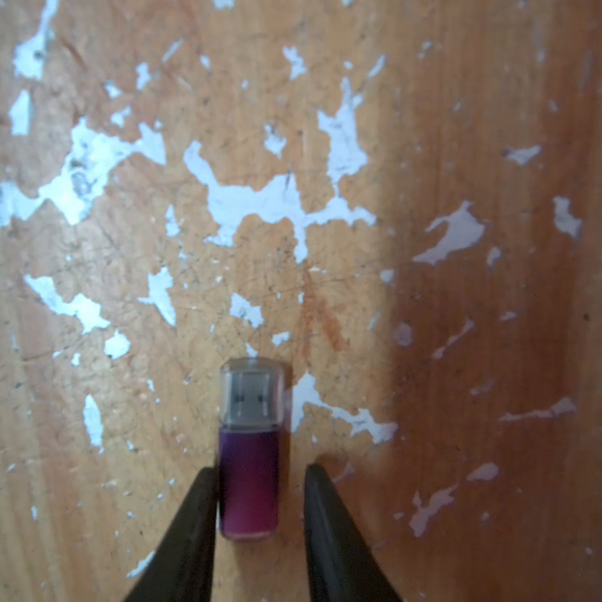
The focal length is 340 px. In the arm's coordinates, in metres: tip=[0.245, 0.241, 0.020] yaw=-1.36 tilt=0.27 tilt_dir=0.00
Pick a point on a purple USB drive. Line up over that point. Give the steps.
Purple USB drive: at (249, 484)
Spot straight below the gripper: (264, 486)
Error right in the image ~ -0.005 m
Error up in the image ~ 0.001 m
Image right, in the arm's axes = (cos(yaw), sin(yaw)) = (cos(-1.36), sin(-1.36)) = (0.209, -0.978)
Image up, in the arm's axes = (-sin(yaw), cos(yaw)) = (0.978, 0.209)
Move = error right * image right + error up * image up = -0.005 * (0.209, -0.978) + 0.001 * (0.978, 0.209) = (0.000, 0.005) m
New position = tip + move = (0.245, 0.241) + (0.000, 0.005) = (0.245, 0.246) m
Distance to move = sqrt(0.000**2 + 0.005**2) = 0.005 m
Lined up before moving (within 0.02 m)? 0.005 < 0.02, so yes
